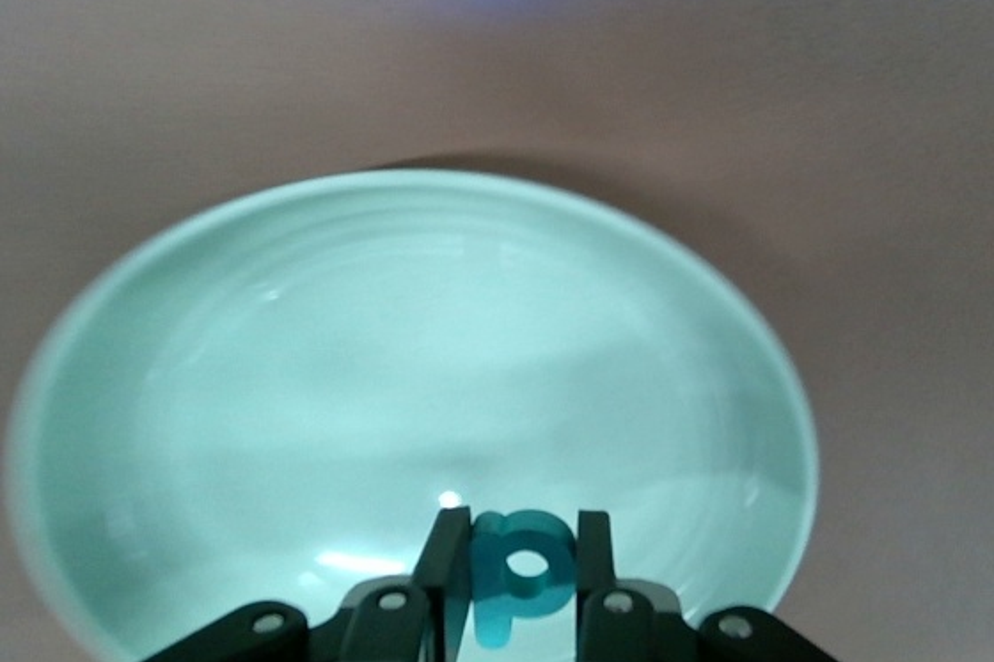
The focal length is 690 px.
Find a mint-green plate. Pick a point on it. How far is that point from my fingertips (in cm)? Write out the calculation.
Where the fingertips would meet: at (527, 552), depth ≈ 16.4 cm
Mint-green plate: at (341, 357), depth ≈ 17.3 cm
Ahead = object depth - fingertip depth = 17.3 - 16.4 = 0.9 cm
Right of the fingertips ≈ -4.7 cm
Down from the fingertips ≈ -4.6 cm
Distance = √(ahead² + right² + down²) = √(0.9² + (-4.7)² + (-4.6)²) = 6.6 cm
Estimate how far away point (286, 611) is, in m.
0.111
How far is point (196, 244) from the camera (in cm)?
14.1
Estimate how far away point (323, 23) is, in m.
0.142
